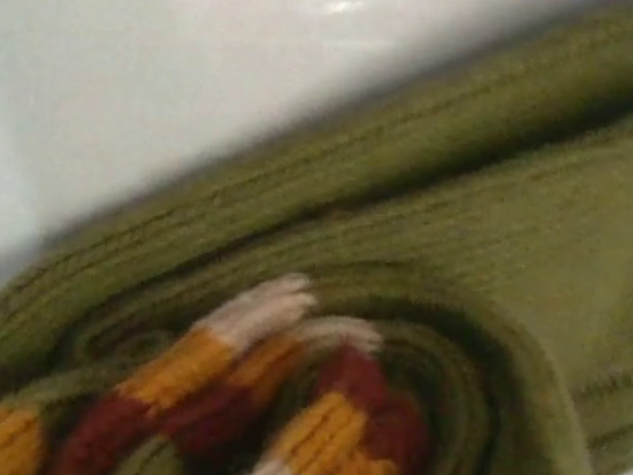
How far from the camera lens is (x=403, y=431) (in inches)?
3.02

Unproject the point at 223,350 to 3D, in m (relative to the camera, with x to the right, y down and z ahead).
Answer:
(-0.009, 0.011, 0.075)

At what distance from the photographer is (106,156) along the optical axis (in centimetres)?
6.7

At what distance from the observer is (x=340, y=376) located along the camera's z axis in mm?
78

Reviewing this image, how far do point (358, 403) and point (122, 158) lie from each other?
32mm

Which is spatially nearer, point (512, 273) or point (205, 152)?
point (205, 152)

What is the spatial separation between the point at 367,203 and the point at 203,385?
1.01 inches

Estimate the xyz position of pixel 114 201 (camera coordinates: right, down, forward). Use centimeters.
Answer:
(-1.8, -0.3, 7.0)

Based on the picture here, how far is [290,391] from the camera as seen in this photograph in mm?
78

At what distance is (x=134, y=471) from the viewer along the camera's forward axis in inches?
2.67

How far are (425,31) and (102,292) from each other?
0.039 m

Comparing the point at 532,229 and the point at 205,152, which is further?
the point at 532,229

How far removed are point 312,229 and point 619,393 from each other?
72 millimetres

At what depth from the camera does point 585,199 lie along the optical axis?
0.322ft

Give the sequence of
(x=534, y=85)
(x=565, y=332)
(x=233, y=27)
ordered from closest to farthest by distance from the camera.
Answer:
1. (x=233, y=27)
2. (x=534, y=85)
3. (x=565, y=332)

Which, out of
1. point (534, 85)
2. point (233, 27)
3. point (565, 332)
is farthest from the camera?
point (565, 332)

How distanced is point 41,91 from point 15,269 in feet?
0.056

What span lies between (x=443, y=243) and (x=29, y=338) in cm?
4.5

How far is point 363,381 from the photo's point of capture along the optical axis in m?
0.079

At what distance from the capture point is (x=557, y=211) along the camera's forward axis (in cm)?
9.7

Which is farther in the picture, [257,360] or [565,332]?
[565,332]

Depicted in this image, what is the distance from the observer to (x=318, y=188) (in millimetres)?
80

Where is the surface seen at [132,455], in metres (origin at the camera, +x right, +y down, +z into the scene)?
(-0.016, 0.020, 0.069)
